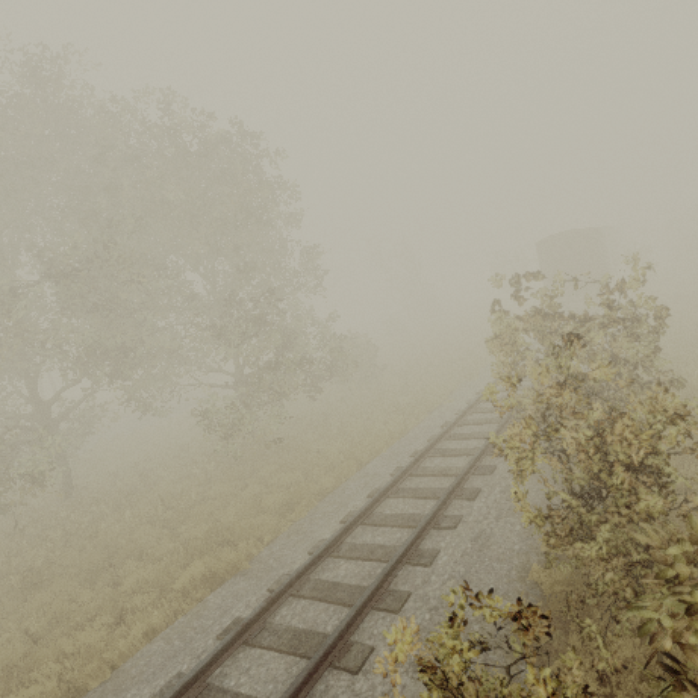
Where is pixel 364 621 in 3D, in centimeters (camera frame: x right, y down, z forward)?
(24, 372, 678)

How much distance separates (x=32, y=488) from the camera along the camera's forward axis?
49.7 feet

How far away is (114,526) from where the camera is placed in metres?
13.4

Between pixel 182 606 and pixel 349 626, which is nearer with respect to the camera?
pixel 349 626

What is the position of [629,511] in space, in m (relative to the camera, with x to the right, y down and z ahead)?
(2.43, 1.40, 4.05)

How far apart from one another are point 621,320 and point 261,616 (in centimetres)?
759

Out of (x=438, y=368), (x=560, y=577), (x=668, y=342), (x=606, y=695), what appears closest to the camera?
(x=606, y=695)

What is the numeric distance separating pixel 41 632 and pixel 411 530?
7.19 meters

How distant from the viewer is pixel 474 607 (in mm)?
2702

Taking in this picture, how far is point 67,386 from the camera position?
18.4m

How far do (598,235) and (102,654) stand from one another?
3212cm

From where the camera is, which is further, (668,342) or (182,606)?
(668,342)

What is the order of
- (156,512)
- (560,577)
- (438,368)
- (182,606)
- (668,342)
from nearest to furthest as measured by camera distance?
(560,577)
(182,606)
(156,512)
(668,342)
(438,368)

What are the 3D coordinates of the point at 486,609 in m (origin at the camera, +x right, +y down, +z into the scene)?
(0.78, 1.45, 2.71)

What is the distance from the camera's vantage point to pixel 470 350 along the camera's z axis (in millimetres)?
26377

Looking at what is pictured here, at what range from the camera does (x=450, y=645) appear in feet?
8.18

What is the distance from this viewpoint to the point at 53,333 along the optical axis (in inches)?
575

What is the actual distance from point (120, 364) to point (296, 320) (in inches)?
247

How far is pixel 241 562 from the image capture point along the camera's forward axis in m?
9.50

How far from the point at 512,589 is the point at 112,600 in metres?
8.23

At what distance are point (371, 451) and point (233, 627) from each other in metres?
7.55

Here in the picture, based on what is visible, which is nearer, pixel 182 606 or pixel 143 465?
pixel 182 606

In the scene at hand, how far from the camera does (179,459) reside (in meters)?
18.8
